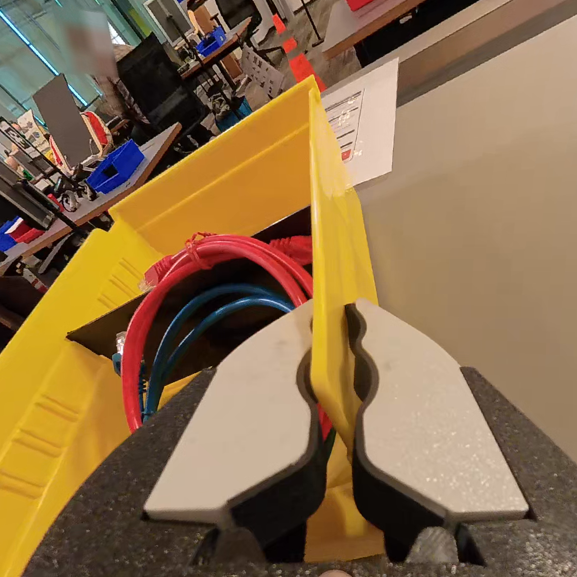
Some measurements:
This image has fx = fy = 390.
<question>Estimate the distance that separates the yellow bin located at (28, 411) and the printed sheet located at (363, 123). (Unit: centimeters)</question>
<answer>41.6cm</answer>
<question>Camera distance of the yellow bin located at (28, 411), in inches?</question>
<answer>9.3in</answer>
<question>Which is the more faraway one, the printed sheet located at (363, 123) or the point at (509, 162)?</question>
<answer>the printed sheet located at (363, 123)</answer>
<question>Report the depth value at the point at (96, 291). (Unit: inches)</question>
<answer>12.6in</answer>
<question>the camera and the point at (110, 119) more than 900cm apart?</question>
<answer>no</answer>
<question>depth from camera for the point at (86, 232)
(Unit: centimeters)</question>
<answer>186.2cm</answer>
